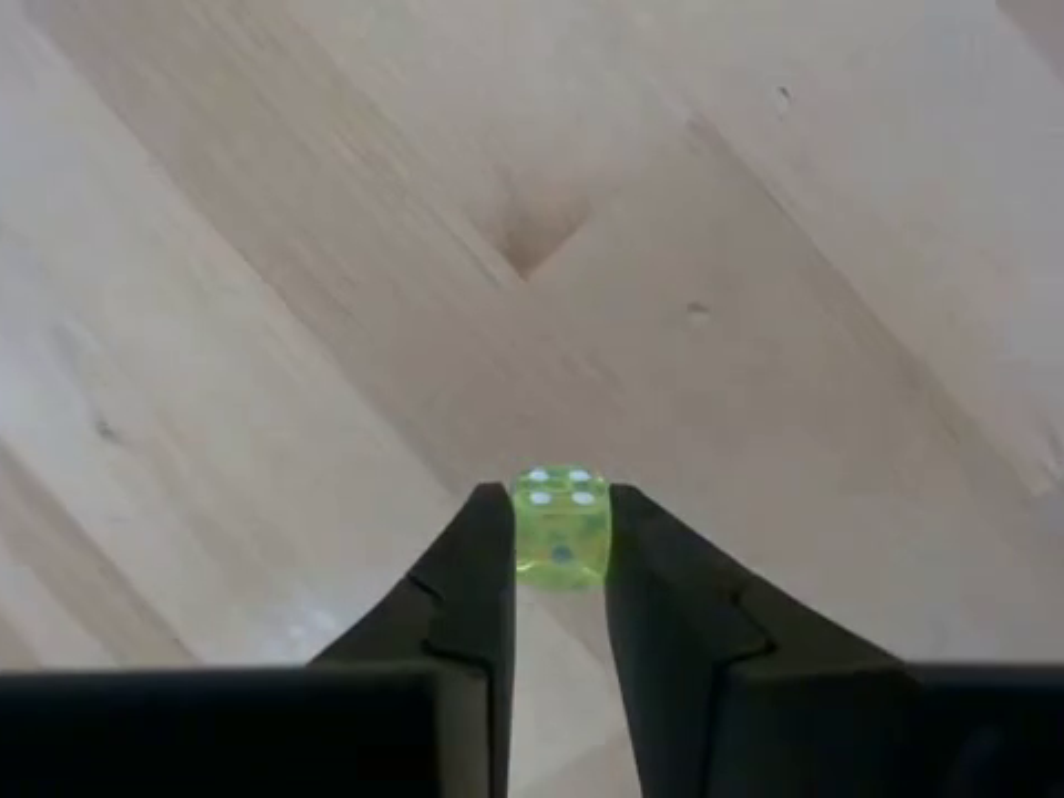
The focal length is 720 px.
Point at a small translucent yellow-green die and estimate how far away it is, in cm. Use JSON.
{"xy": [561, 528], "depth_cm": 9.9}
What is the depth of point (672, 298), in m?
0.146
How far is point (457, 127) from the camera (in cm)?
14.8
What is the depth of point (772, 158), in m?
0.135
